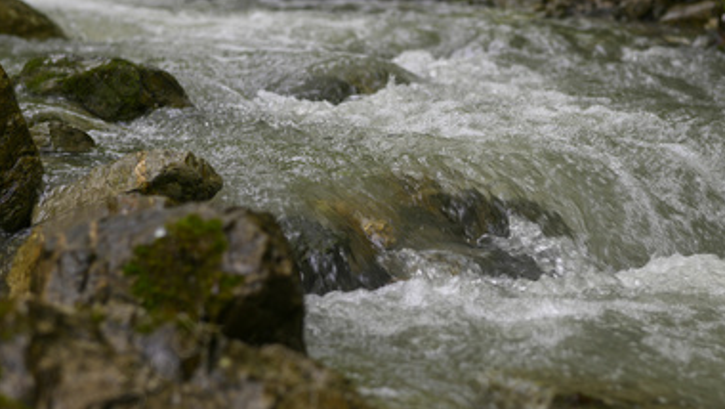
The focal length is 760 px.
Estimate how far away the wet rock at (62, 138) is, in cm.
441.0
